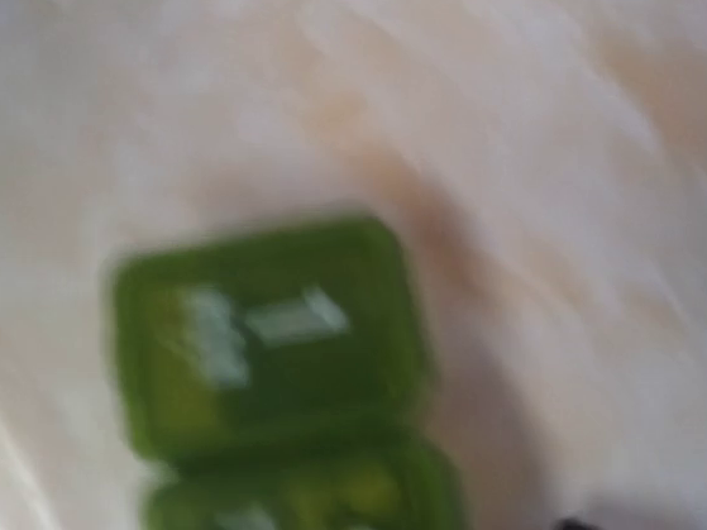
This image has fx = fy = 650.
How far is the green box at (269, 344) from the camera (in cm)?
9.0
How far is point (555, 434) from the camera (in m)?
0.101
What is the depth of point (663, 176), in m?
0.112
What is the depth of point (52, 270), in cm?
11.0
